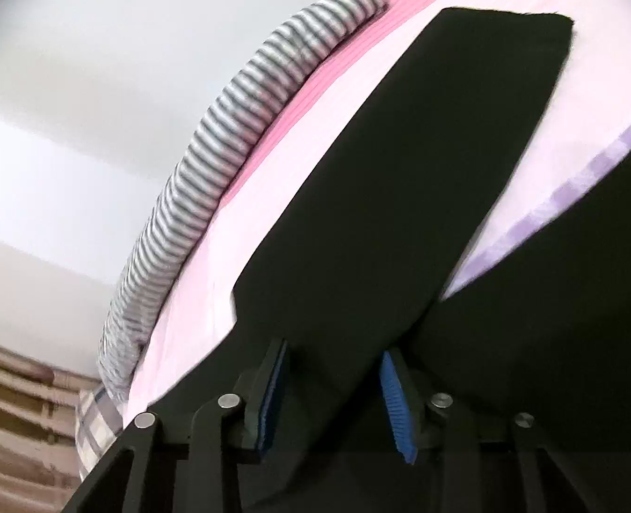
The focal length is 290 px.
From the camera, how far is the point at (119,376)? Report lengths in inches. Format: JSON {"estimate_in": 19.9}
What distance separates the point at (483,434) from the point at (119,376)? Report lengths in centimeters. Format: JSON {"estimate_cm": 70.7}
